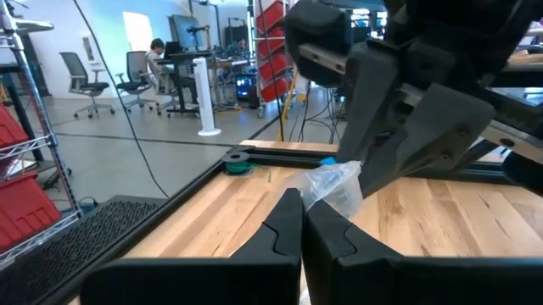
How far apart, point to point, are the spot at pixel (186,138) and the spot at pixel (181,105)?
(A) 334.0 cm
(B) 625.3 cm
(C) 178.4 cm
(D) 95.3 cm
D

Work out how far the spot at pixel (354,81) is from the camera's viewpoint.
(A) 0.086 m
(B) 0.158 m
B

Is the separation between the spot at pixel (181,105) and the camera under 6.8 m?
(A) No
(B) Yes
B

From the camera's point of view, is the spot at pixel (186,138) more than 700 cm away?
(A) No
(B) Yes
A

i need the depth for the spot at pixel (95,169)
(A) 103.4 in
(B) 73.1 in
A

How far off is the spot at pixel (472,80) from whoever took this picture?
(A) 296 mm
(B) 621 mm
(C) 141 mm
C

